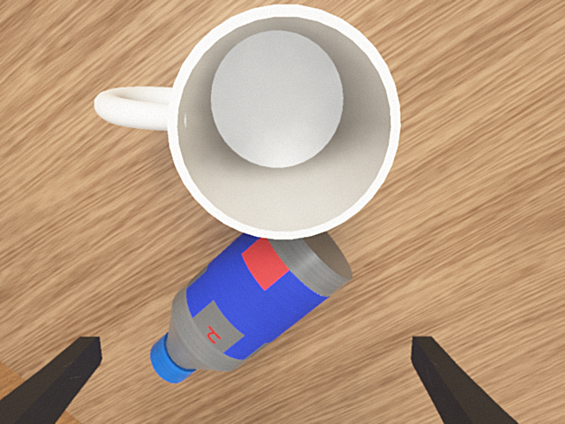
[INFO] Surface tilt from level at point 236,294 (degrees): 33
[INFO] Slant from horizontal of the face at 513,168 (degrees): 0
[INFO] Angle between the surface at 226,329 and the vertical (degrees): 78
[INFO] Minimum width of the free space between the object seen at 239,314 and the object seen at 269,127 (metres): 0.008
